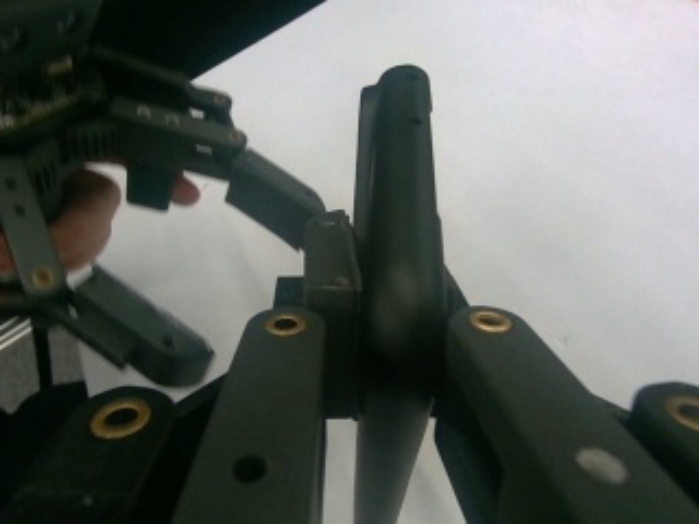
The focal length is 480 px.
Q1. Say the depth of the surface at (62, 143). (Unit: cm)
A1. about 16.0 cm

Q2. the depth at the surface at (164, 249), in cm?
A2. about 34.9 cm

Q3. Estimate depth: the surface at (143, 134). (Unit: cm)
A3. about 16.7 cm

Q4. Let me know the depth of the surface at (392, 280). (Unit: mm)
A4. about 79 mm

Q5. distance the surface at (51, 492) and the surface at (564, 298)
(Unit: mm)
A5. about 250 mm

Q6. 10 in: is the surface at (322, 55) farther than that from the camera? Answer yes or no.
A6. yes

